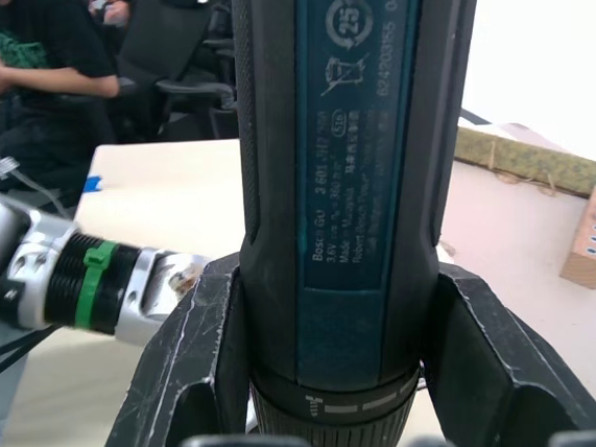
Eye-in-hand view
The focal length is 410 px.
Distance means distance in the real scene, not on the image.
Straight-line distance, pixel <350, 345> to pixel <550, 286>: 407 millimetres.
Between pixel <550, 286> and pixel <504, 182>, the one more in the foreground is pixel <550, 286>.
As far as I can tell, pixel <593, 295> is 389 millimetres from the camera.
